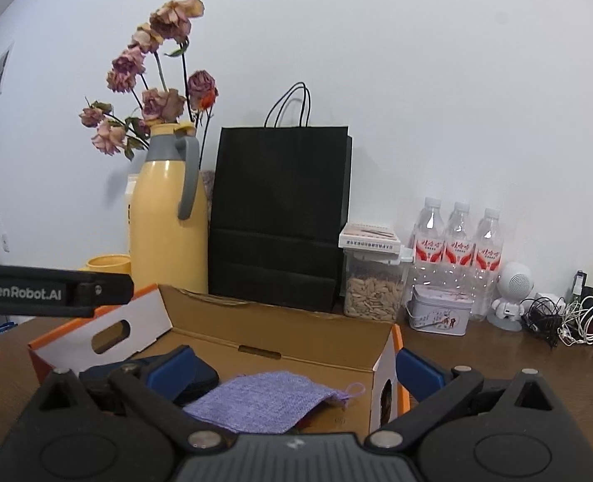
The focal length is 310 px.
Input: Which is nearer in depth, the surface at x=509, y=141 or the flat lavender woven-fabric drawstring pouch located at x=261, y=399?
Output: The flat lavender woven-fabric drawstring pouch located at x=261, y=399.
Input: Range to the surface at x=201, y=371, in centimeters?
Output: 28.9 cm.
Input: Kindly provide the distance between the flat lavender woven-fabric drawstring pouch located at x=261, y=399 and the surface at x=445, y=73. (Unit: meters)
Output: 0.663 m.
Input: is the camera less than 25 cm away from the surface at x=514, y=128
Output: No.
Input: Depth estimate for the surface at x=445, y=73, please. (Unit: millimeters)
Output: 527 mm.
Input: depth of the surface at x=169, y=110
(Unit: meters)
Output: 0.490 m.
